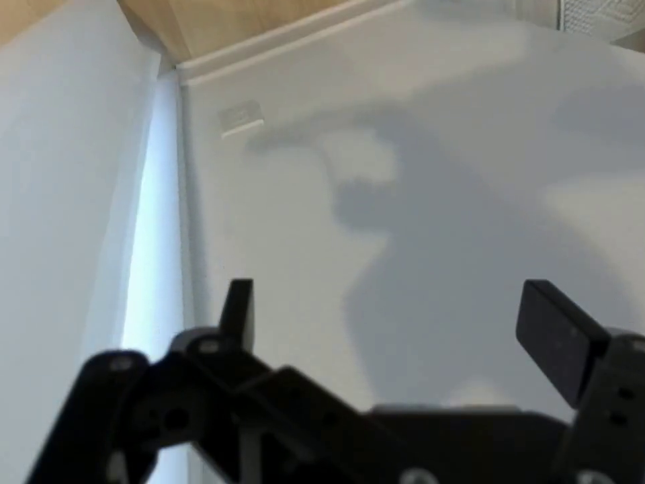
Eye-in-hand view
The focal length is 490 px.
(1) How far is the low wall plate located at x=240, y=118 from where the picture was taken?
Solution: 75.4 cm
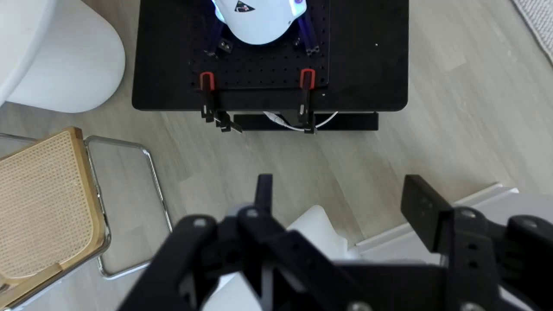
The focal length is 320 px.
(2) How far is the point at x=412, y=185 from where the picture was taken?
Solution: 15.3 cm
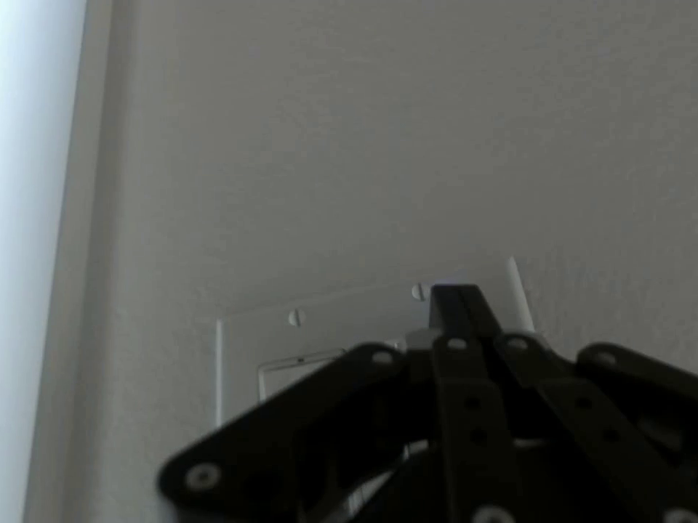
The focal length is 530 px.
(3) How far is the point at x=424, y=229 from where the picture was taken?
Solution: 20.0 cm
